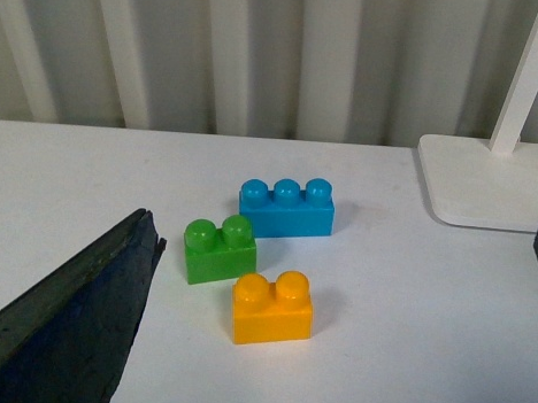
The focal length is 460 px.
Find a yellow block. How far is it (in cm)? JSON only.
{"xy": [273, 310], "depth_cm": 36.7}
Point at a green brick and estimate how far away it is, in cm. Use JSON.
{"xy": [220, 250], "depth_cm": 41.5}
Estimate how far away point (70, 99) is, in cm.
70.6
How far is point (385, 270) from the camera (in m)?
0.461
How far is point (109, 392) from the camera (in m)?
0.083
